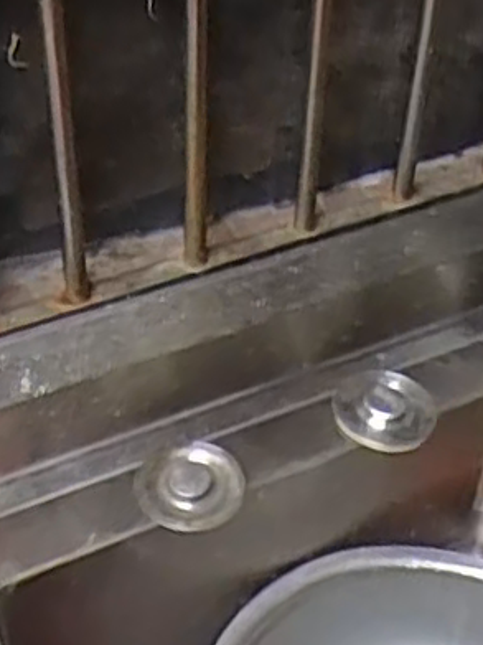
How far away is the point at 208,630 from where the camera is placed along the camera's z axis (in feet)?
2.83

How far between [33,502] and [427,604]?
1.221 ft

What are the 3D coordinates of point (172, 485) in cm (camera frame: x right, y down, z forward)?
(-5.4, 12.4, 73.7)

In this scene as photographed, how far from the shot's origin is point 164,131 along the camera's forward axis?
0.75 meters

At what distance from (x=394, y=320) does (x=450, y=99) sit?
0.23 metres

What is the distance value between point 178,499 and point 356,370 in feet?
0.73

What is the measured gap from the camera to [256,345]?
0.78m

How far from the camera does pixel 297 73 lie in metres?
0.80

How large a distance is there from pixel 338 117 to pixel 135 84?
0.22m

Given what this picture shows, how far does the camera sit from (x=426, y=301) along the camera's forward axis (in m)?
0.85

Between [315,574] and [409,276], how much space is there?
0.28m

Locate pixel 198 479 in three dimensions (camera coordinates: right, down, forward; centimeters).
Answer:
(-3.4, 12.0, 74.2)

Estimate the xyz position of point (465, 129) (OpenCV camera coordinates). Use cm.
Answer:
(22.3, -19.2, 93.2)

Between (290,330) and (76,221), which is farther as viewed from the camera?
(290,330)

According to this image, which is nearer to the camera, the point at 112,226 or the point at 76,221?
the point at 76,221

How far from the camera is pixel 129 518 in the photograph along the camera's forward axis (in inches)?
30.05

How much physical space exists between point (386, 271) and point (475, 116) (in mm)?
228

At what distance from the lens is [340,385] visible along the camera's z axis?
0.82 m

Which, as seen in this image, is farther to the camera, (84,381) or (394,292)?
(394,292)

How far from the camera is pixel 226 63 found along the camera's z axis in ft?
2.50

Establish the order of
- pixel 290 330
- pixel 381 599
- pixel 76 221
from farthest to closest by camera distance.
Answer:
pixel 381 599 > pixel 290 330 > pixel 76 221

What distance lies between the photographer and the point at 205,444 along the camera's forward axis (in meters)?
0.77

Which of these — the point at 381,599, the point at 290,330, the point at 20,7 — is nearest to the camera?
the point at 20,7
